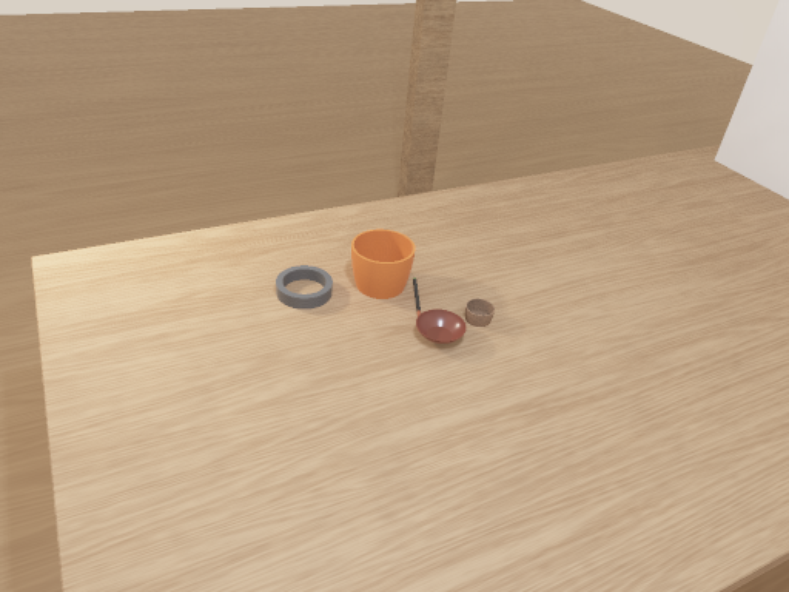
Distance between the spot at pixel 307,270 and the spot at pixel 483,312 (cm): 32.3 cm
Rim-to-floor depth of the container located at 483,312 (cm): 2.4 cm
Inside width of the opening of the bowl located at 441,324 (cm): 8.1 cm
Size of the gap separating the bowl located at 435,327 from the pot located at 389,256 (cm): 7.8 cm
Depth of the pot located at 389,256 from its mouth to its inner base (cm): 8.2 cm
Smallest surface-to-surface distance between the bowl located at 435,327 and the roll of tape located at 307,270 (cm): 16.4 cm
